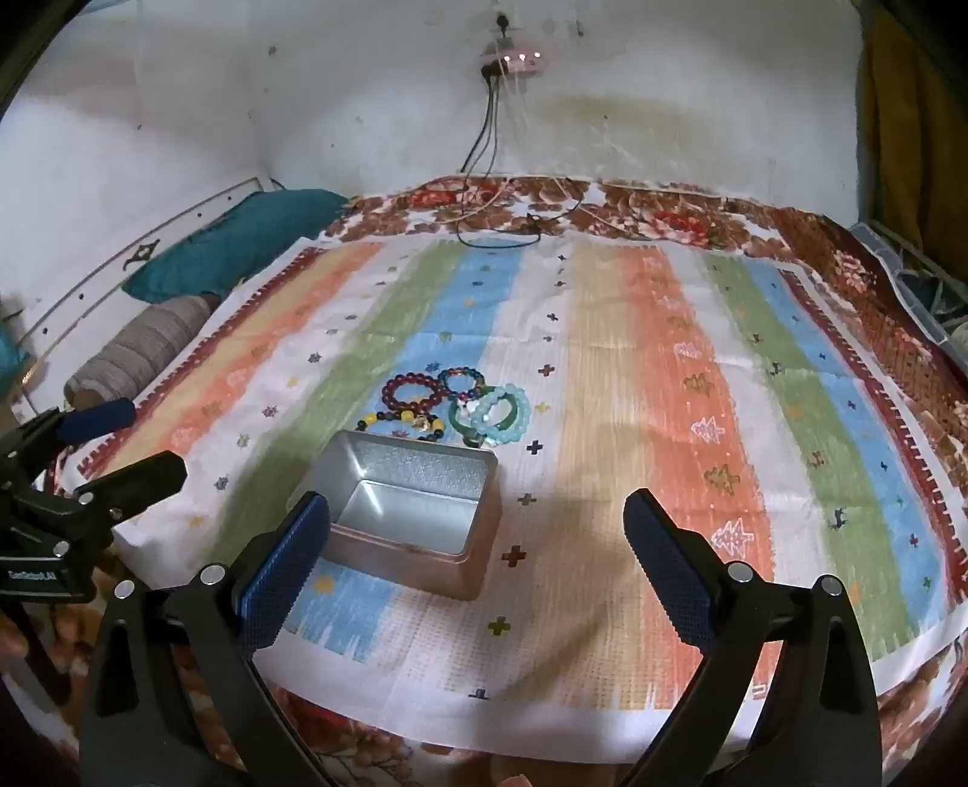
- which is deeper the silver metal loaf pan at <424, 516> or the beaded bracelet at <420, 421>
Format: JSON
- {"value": "beaded bracelet"}
